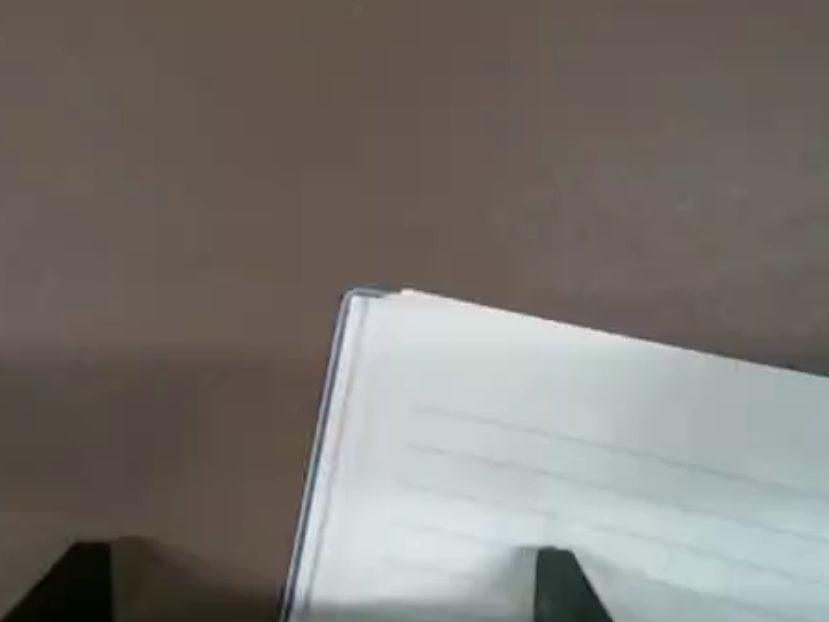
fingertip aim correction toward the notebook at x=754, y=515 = right: 8.5 cm and up: 1.5 cm
